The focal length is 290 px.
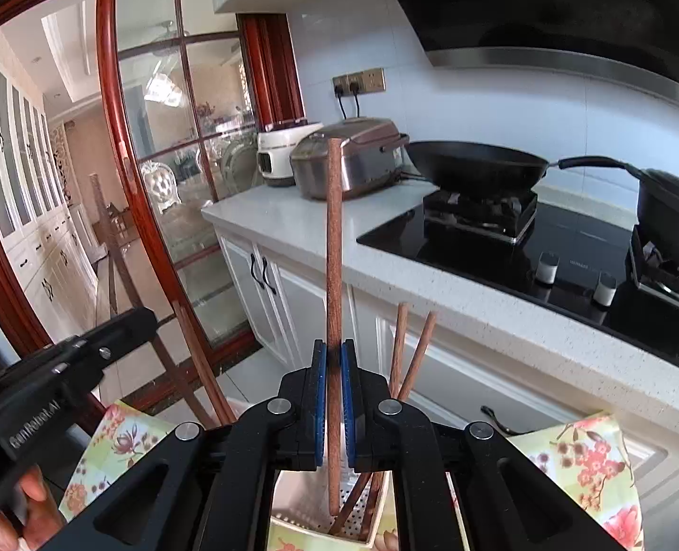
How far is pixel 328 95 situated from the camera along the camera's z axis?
41.80 inches

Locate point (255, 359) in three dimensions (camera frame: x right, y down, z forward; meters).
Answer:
(-0.426, 0.429, 1.407)

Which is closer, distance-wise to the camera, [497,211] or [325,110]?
[497,211]

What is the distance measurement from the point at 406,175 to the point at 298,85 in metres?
0.733

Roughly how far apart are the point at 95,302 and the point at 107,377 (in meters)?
1.340

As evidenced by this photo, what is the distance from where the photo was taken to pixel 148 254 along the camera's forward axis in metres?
1.035

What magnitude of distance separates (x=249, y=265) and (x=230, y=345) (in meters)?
0.691

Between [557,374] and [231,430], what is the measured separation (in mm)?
359

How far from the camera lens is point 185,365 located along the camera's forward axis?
4.695 ft

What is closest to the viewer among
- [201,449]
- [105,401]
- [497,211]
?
[201,449]

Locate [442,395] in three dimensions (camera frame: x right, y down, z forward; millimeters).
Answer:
(196, 226, 496)

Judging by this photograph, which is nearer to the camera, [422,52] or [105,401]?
[422,52]

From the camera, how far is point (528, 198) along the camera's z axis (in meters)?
0.510

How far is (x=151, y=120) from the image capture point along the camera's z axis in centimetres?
88.4

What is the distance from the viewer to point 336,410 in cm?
11.4

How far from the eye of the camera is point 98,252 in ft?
11.022

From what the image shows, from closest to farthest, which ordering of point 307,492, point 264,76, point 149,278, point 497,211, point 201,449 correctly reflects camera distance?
point 201,449, point 307,492, point 497,211, point 264,76, point 149,278

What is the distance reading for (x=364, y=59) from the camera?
85.9 centimetres

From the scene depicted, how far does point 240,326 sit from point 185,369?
1.355 feet

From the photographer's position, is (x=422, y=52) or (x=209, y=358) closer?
(x=422, y=52)

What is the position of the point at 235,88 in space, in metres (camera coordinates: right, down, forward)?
(-0.476, -0.873, 1.096)

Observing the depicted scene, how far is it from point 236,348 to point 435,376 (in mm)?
1213

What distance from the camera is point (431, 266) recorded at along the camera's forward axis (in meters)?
0.446
